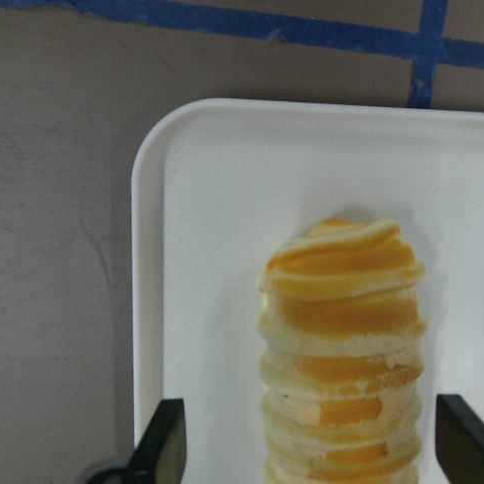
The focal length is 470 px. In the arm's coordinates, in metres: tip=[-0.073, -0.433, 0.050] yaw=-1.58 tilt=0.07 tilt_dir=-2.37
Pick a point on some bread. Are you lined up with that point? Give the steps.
Bread: pixel (341, 332)
Going straight down, the gripper lands at: (304, 395)
Offset right in the picture: about 0.013 m
Offset up in the picture: about 0.024 m
Picture right, in the arm's axes = (cos(yaw), sin(yaw)) = (cos(-1.58), sin(-1.58)) = (-0.009, -1.000)
Picture up, in the arm's axes = (-sin(yaw), cos(yaw)) = (1.000, -0.009)
Move = offset right * picture right + offset up * picture up = 0.013 * (-0.009, -1.000) + 0.024 * (1.000, -0.009) = (0.024, -0.013) m
New position = tip + move = (-0.073, -0.433) + (0.024, -0.013) = (-0.049, -0.446) m
Length of the move = sqrt(0.024^2 + (-0.013)^2) = 0.027 m
Lined up (within 0.02 m)? 0.027 >= 0.02, so no
